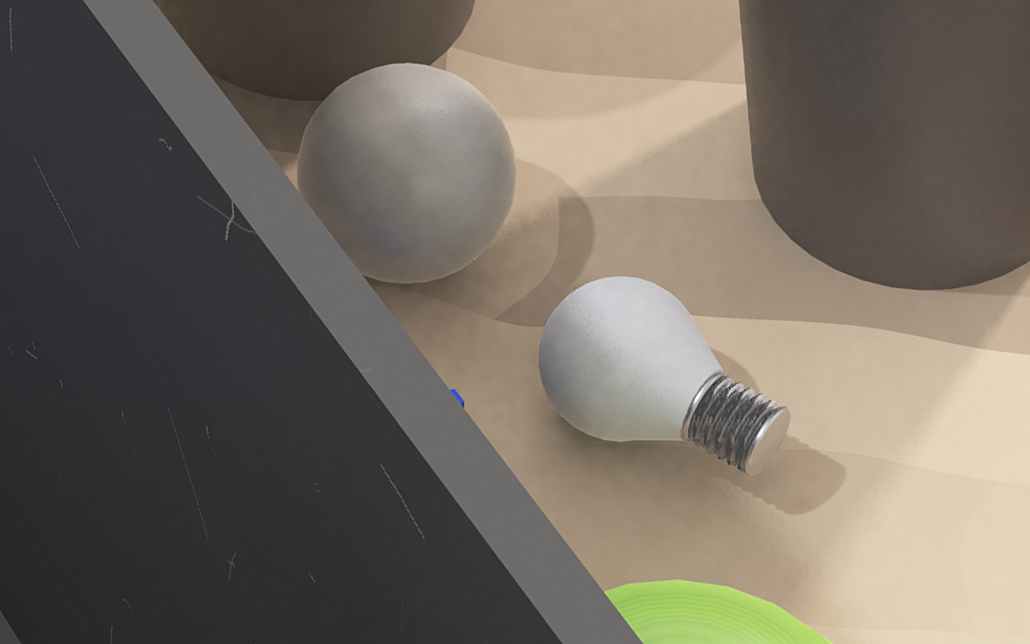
From where the picture was taken, the ball seen at (408,171) is about 58 cm away.
Going straight from the ball seen at (408,171) to the bulb seen at (651,376) covers 6 cm.
The distance of the spot at pixel (508,443) from the spot at pixel (851,249) is about 7 cm.
The distance of the spot at pixel (826,99) from the spot at pixel (870,216) is about 3 cm.
The camera is separated from the spot at pixel (508,443) by 59 cm.
